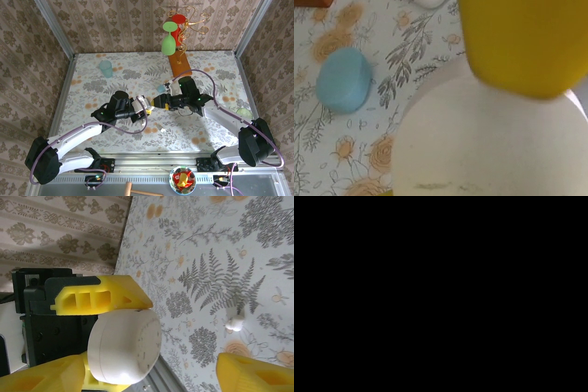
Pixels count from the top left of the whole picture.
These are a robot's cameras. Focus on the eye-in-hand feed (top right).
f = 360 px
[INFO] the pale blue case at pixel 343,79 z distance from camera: 31 centimetres
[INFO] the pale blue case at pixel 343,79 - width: 5 centimetres
